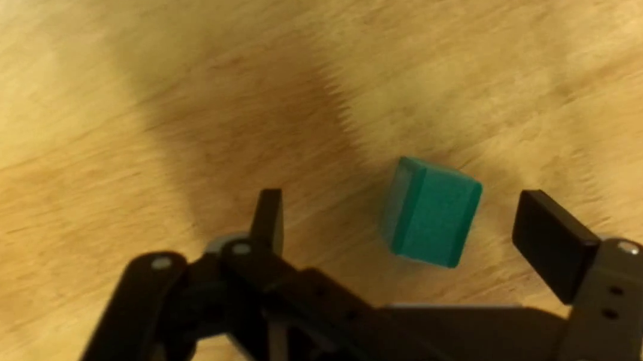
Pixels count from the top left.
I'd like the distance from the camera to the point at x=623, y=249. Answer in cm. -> About 11.5 cm.
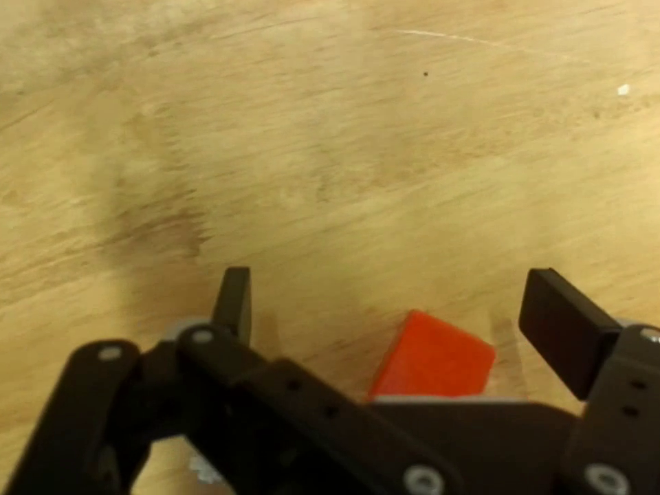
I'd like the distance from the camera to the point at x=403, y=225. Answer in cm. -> About 20.0 cm.
